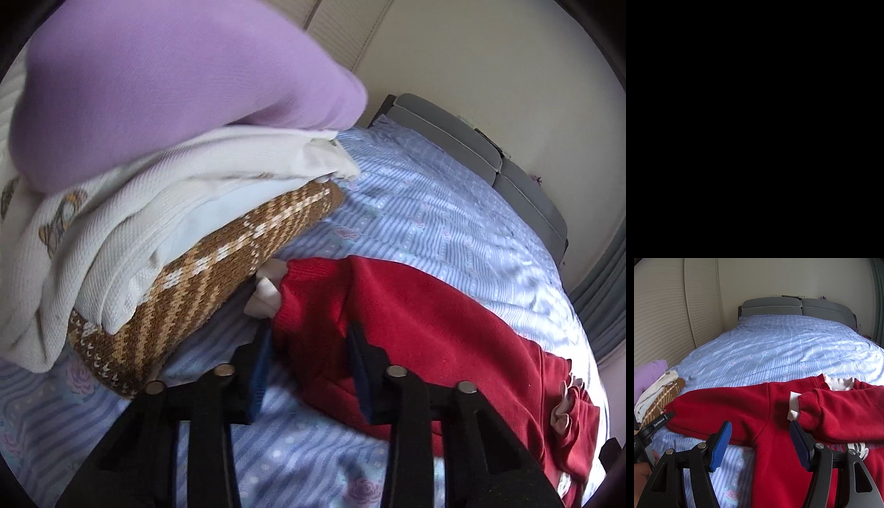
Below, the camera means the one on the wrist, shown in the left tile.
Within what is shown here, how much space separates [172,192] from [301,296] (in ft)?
0.297

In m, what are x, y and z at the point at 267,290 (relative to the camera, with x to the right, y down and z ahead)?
(-0.022, 0.014, 0.127)

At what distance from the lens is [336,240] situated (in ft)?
0.669

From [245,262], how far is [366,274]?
71 millimetres

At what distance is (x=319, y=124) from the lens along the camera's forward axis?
10.8 cm

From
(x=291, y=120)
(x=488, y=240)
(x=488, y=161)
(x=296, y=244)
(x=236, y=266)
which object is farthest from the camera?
(x=488, y=161)

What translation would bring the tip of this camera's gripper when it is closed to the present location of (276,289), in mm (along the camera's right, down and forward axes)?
(-18, -21, 2)

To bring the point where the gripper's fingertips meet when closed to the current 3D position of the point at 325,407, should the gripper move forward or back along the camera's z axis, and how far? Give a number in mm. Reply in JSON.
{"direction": "back", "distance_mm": 31}

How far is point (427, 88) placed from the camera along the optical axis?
4.425 ft

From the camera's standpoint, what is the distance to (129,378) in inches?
2.70

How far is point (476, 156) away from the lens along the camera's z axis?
1239 millimetres

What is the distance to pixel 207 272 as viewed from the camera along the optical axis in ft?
0.315

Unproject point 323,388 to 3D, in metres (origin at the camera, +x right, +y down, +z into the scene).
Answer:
(0.007, 0.056, 0.099)

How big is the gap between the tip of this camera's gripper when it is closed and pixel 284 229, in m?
0.060

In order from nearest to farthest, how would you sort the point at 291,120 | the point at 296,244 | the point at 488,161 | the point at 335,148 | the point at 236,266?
the point at 291,120
the point at 236,266
the point at 335,148
the point at 296,244
the point at 488,161

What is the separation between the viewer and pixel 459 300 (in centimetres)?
15.9

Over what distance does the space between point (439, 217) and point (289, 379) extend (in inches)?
13.92

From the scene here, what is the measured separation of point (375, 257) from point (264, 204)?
0.114 meters

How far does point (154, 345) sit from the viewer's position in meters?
0.079

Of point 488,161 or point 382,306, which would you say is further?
point 488,161

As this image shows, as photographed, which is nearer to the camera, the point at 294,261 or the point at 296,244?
the point at 294,261

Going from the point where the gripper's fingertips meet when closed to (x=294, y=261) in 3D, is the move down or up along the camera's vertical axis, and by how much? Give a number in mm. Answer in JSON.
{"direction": "up", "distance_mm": 37}

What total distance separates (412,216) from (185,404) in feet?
1.056

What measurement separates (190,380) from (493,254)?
0.487 meters

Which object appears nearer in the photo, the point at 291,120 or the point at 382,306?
the point at 291,120

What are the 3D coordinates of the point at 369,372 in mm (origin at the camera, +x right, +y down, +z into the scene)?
(22, 39, 79)

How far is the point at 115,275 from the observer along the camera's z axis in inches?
1.64
